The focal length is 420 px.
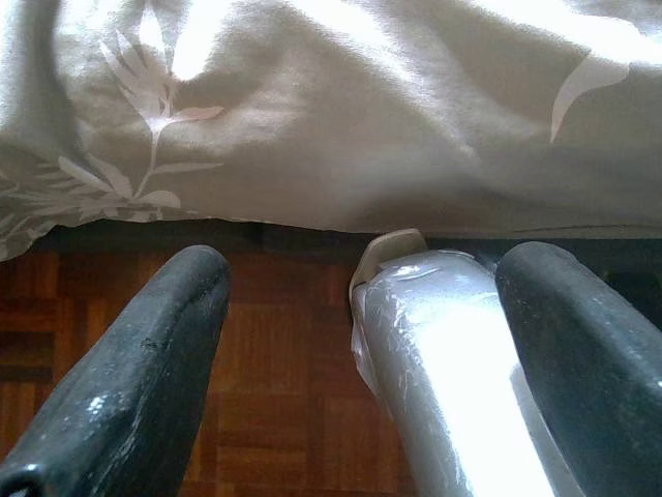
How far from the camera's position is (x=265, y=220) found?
0.270 meters

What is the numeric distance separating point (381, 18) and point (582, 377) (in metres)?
0.152

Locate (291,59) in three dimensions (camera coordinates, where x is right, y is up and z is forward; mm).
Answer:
(-17, 79, 175)

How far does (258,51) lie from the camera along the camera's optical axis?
17.7 centimetres

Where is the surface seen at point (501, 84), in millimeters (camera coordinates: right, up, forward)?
(70, 69, 174)

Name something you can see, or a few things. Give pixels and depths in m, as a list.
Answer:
- wooden floor (280, 373): 0.662 m

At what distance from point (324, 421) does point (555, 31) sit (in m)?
0.615

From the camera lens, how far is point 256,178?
216mm

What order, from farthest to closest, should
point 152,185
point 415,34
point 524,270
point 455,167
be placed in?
point 152,185 > point 455,167 > point 415,34 > point 524,270

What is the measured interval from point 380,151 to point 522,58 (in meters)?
0.069

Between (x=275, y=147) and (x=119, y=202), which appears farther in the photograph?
(x=119, y=202)

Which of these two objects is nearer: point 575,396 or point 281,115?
point 575,396

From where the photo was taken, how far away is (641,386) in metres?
0.058

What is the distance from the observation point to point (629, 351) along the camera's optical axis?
0.062 m

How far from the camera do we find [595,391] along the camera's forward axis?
0.217ft

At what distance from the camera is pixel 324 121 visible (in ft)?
0.615

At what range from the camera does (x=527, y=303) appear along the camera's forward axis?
0.089 metres

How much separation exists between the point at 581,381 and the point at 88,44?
0.215m
